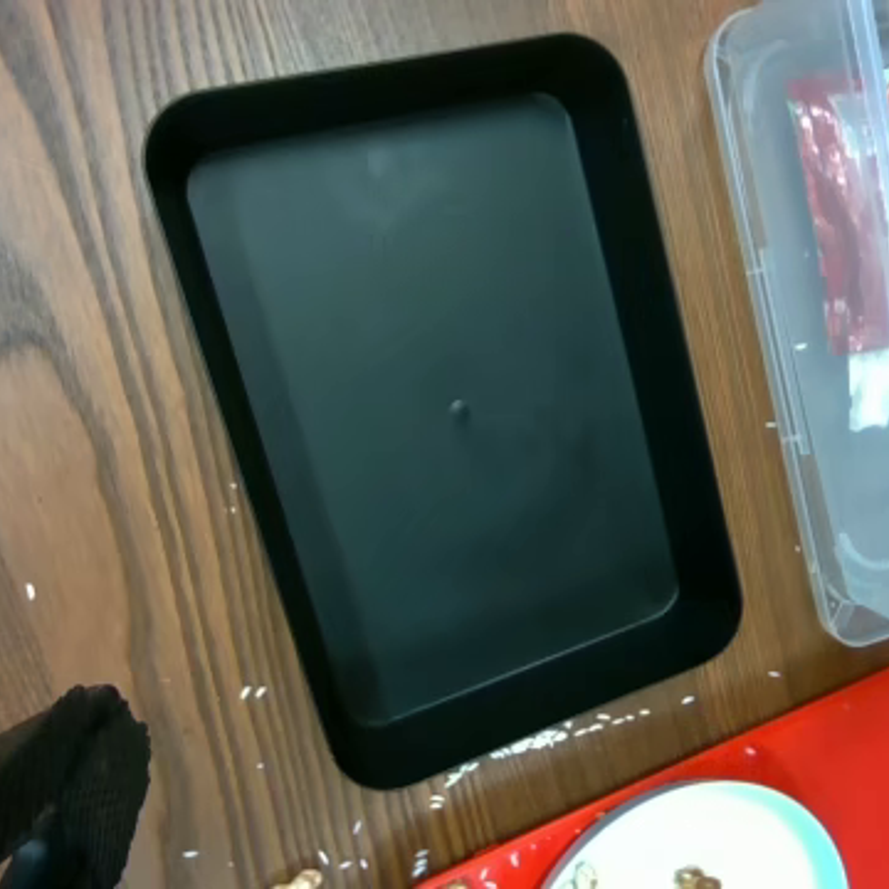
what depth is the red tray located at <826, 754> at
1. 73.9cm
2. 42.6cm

2

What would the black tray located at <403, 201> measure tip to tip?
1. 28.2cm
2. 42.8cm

1

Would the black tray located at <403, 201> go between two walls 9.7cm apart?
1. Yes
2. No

2

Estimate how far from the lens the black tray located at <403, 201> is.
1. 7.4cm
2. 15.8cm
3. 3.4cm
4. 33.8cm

4

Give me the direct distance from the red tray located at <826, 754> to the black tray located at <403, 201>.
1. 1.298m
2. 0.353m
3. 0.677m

2

